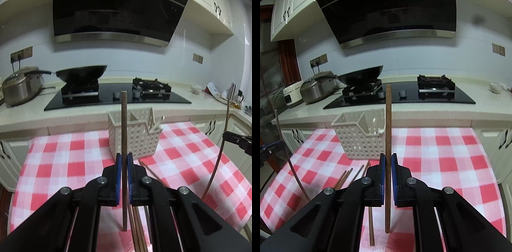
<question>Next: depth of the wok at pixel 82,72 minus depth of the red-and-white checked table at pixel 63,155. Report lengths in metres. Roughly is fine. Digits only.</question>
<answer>0.14</answer>
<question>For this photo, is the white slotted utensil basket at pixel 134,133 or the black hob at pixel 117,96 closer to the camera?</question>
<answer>white slotted utensil basket</answer>
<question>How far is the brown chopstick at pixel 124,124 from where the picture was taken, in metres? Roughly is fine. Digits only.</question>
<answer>0.12</answer>
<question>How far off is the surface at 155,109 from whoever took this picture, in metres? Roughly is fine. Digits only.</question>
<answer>0.51</answer>
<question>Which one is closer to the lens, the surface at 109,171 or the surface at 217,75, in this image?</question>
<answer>surface at 109,171</answer>
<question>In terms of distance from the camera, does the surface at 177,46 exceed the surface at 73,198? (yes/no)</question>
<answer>Yes</answer>
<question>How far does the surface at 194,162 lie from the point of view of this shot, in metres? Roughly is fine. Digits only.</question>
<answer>0.37</answer>
